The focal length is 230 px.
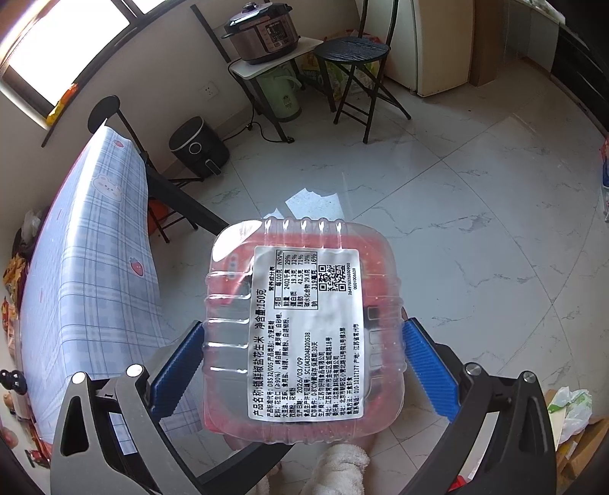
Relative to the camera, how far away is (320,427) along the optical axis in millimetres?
80

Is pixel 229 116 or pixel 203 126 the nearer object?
pixel 203 126

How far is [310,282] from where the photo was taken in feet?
0.340

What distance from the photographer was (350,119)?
103.9cm

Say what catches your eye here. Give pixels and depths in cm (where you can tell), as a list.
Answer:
- clear plastic food box [303,335]
- air fryer [198,146]: 99.7 cm

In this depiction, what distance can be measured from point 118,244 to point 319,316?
30.2cm

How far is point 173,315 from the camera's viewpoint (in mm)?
975

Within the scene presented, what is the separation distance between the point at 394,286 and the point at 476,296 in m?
0.784

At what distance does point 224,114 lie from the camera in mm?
1182

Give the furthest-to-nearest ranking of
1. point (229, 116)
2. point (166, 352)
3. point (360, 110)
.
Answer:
point (229, 116) → point (360, 110) → point (166, 352)

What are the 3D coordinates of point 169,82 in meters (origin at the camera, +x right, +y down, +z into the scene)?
(-0.697, -0.886, 0.823)

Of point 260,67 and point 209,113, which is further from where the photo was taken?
point 209,113

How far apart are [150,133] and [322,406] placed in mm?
1467

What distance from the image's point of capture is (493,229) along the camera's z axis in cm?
68.5

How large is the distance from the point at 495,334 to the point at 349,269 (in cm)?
84.7

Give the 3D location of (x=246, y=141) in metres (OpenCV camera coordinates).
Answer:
(-0.326, -0.638, 1.203)

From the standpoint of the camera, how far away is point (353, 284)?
10.4cm

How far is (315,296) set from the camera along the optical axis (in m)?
0.101
